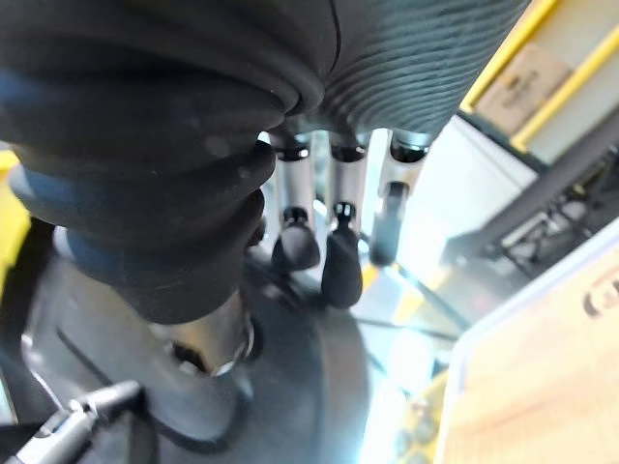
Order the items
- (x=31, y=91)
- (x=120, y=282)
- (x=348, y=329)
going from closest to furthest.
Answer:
(x=31, y=91), (x=120, y=282), (x=348, y=329)

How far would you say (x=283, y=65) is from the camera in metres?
0.053

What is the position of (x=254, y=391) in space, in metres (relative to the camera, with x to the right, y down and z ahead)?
(-0.020, 0.062, 0.122)

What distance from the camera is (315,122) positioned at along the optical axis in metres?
0.095

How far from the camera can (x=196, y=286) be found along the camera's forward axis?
7.2cm

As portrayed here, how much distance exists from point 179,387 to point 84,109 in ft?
0.515

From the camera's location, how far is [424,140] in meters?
0.100

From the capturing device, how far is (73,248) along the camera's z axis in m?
0.061

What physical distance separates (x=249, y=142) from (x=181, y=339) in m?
0.067

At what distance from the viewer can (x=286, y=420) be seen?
0.118 m

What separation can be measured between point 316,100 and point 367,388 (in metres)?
0.118

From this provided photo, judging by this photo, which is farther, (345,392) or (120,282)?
(345,392)

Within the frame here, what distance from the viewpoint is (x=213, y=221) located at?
0.213 ft

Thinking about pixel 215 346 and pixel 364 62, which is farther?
pixel 215 346

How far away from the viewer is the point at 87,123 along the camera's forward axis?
0.136 feet

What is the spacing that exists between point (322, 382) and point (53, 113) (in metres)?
0.110

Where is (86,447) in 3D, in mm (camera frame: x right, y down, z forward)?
(-124, 117, 164)

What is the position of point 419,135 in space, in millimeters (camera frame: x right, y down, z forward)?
(39, -36, 97)

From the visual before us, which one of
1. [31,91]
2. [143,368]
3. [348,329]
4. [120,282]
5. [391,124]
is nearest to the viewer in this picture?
[31,91]

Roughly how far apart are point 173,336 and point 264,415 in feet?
0.189

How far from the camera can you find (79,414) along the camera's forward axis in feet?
0.544

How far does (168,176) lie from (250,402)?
0.106m
